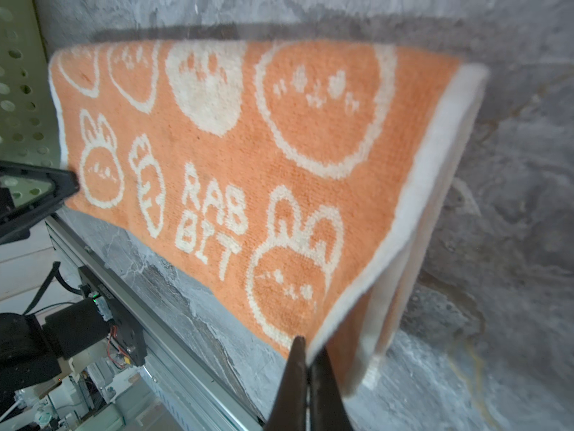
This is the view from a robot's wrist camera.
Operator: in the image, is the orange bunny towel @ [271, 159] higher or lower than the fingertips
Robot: Higher
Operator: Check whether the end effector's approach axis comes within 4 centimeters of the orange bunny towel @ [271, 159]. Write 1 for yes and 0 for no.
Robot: 0
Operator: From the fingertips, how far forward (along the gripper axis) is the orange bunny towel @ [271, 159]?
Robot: Roughly 0.034 meters
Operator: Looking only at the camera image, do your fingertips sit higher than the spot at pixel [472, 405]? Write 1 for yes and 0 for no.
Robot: 1
